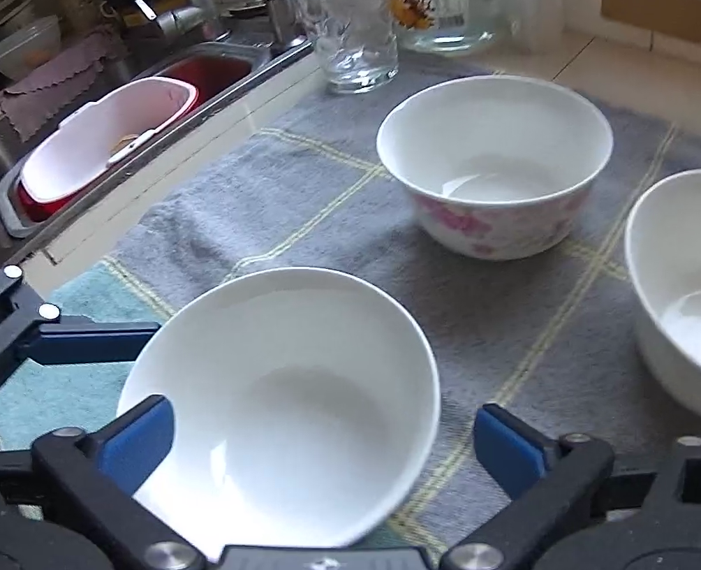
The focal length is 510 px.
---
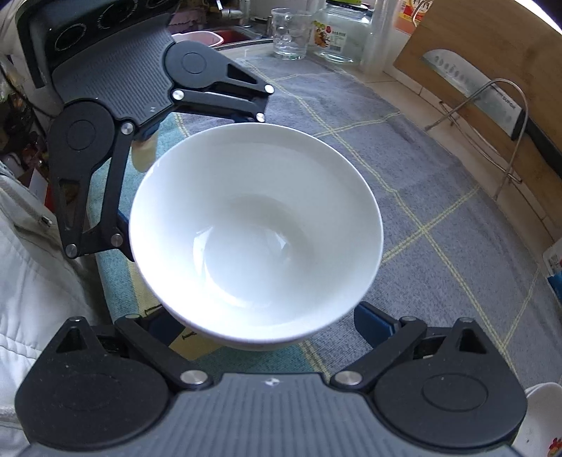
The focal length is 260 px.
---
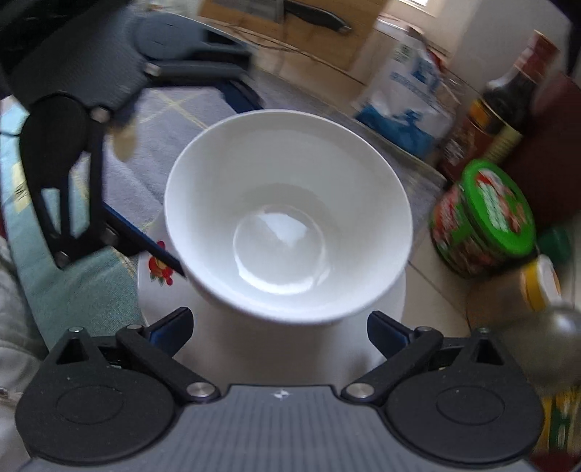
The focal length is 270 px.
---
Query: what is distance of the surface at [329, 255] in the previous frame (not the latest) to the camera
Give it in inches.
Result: 5.0 inches
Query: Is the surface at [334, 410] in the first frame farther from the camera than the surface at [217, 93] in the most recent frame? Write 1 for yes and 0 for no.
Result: 0
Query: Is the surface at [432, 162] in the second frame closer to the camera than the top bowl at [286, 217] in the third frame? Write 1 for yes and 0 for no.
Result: 0
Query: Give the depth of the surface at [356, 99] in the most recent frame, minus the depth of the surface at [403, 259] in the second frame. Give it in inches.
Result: 6.1 inches
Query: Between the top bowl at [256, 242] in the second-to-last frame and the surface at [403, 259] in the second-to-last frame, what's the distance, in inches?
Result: 5.4 inches
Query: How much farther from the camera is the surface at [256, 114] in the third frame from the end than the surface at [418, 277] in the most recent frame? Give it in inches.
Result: 7.1 inches
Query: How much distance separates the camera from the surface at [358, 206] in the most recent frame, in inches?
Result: 5.5 inches
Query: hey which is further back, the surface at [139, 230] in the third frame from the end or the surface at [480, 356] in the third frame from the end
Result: The surface at [139, 230] in the third frame from the end
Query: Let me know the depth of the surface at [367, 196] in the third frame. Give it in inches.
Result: 5.4 inches
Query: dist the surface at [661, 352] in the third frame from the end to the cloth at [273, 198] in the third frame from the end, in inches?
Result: 9.5 inches
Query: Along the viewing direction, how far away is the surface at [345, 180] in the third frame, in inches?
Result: 5.7 inches
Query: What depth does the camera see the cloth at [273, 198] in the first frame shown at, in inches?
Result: 12.7 inches
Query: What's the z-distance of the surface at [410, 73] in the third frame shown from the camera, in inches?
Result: 10.7 inches
